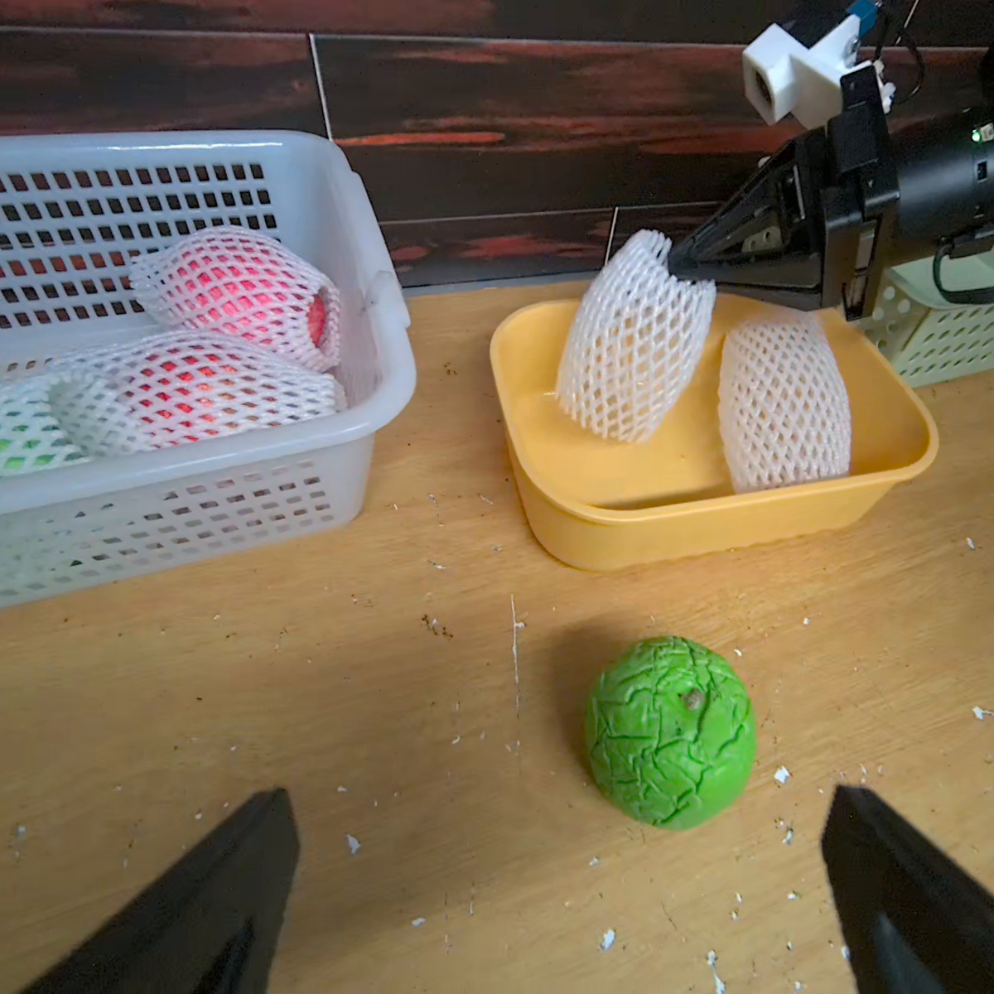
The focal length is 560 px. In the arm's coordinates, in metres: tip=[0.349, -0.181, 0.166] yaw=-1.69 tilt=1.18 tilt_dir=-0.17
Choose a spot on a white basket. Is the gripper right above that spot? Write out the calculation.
White basket: at (79, 524)
Going straight down, the gripper lands at: (500, 927)
Gap right in the image ≈ -0.178 m
Gap up in the image ≈ 0.115 m
Image right, in the arm's axes = (cos(yaw), sin(yaw)) = (cos(-1.69), sin(-1.69)) = (-0.119, -0.993)
Image up, in the arm's axes = (-sin(yaw), cos(yaw)) = (0.993, -0.119)
Move = gap right * image right + gap up * image up = -0.178 * (-0.119, -0.993) + 0.115 * (0.993, -0.119) = (0.135, 0.163) m
Goal = tip + move = (0.349, -0.181) + (0.135, 0.163) = (0.484, -0.018) m
Distance to move = sqrt(0.135^2 + 0.163^2) = 0.212 m
Lined up (within 0.02 m)? 0.212 >= 0.02, so no
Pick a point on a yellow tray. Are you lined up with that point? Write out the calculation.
Yellow tray: at (603, 524)
Going straight down, the gripper lands at: (500, 927)
Gap right in the image ≈ 0.037 m
Gap up in the image ≈ 0.139 m
Image right, in the arm's axes = (cos(yaw), sin(yaw)) = (cos(-1.69), sin(-1.69)) = (-0.119, -0.993)
Image up, in the arm's axes = (-sin(yaw), cos(yaw)) = (0.993, -0.119)
Move = gap right * image right + gap up * image up = 0.037 * (-0.119, -0.993) + 0.139 * (0.993, -0.119) = (0.134, -0.053) m
Goal = tip + move = (0.349, -0.181) + (0.134, -0.053) = (0.483, -0.234) m
Distance to move = sqrt(0.134^2 + (-0.053)^2) = 0.144 m
Lined up (within 0.02 m)? 0.144 >= 0.02, so no
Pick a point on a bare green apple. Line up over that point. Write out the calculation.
Bare green apple: at (669, 731)
Going straight down, the gripper lands at: (500, 927)
Gap right in the image ≈ 0.056 m
Gap up in the image ≈ 0.051 m
Image right, in the arm's axes = (cos(yaw), sin(yaw)) = (cos(-1.69), sin(-1.69)) = (-0.119, -0.993)
Image up, in the arm's axes = (-sin(yaw), cos(yaw)) = (0.993, -0.119)
Move = gap right * image right + gap up * image up = 0.056 * (-0.119, -0.993) + 0.051 * (0.993, -0.119) = (0.044, -0.062) m
Goal = tip + move = (0.349, -0.181) + (0.044, -0.062) = (0.393, -0.243) m
Distance to move = sqrt(0.044^2 + (-0.062)^2) = 0.076 m
Lined up before moving (within 0.02 m)? 0.076 >= 0.02, so no
